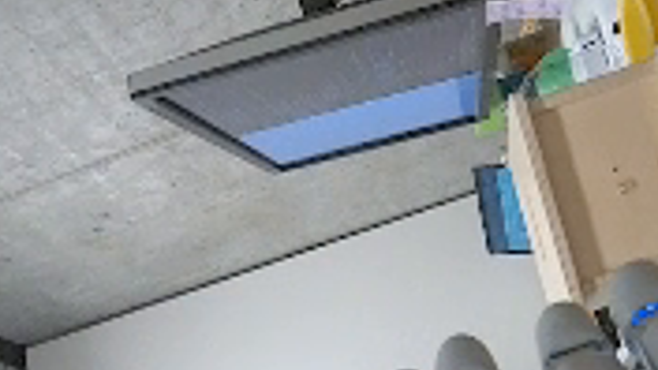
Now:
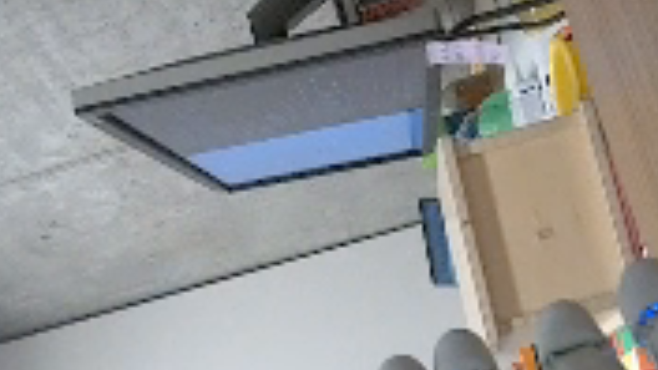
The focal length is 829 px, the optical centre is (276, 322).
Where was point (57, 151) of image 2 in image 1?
[106, 142]
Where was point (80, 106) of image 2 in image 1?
[134, 91]
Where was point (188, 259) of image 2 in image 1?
[240, 243]
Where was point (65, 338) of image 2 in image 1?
[121, 329]
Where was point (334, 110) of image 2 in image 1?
[389, 78]
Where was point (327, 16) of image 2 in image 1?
out of view
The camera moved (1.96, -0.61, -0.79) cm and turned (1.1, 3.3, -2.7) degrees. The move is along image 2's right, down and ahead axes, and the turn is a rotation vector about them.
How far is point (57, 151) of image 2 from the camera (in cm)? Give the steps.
Same point in image 1: (106, 142)
Lens distortion: small, but non-square pixels can throw off triangulation
Depth by eye ≈ 176.8 cm
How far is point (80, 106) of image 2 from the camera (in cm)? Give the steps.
Same point in image 1: (134, 91)
Lens distortion: small, but non-square pixels can throw off triangulation
Depth by eye ≈ 82.2 cm
